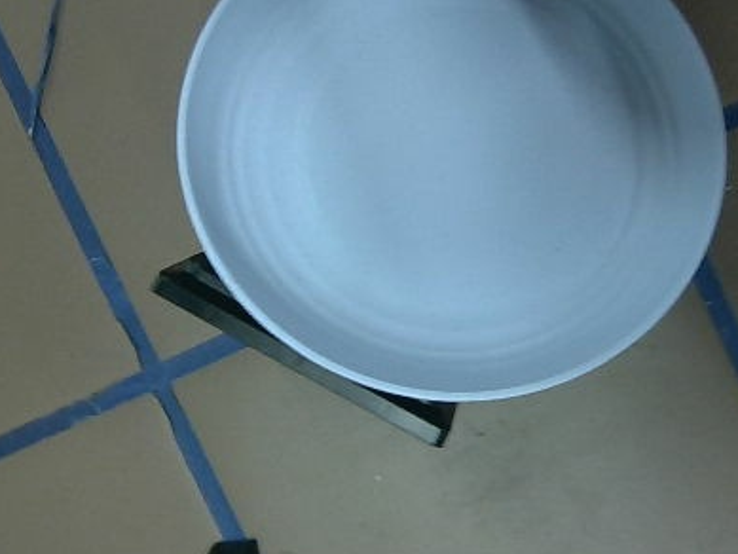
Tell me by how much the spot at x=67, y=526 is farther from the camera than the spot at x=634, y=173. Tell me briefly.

Around 7.4 cm, I think.

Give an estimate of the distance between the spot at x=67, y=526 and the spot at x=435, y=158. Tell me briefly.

About 23.4 cm, straight-line.

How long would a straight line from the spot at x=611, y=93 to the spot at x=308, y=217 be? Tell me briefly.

Around 13.1 cm, point to point.

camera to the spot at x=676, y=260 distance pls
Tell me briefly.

Looks like 31.7 cm.

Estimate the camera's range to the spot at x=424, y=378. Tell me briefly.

It's about 32.7 cm away.

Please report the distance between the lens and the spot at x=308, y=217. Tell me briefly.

35.6 cm from the camera.

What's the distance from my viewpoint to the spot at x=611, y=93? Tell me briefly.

Its depth is about 33.7 cm.

